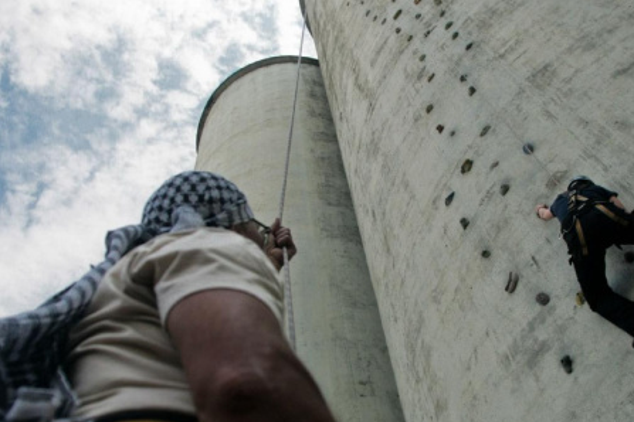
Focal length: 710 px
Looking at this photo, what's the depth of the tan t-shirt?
1.26 meters.
